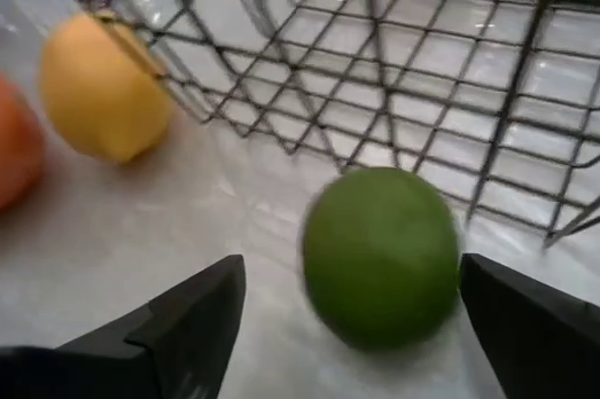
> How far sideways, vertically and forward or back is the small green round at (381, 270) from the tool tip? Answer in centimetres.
0.6 cm to the right, 0.5 cm up and 0.9 cm back
